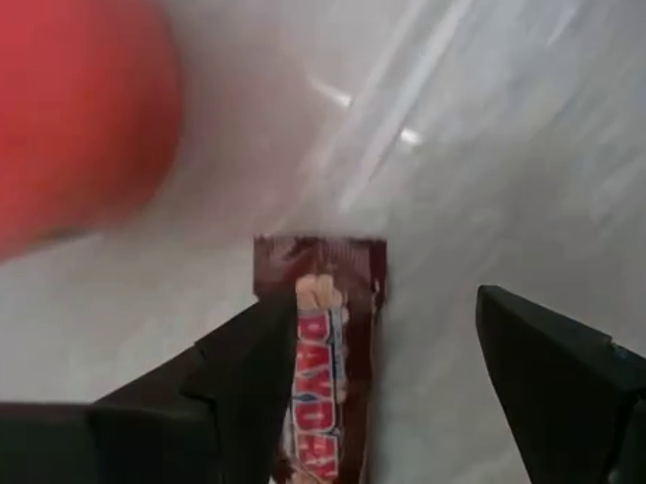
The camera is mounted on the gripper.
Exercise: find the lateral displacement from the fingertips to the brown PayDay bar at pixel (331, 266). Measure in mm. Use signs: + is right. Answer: -15
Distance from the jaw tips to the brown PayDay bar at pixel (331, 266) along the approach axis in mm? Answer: 42
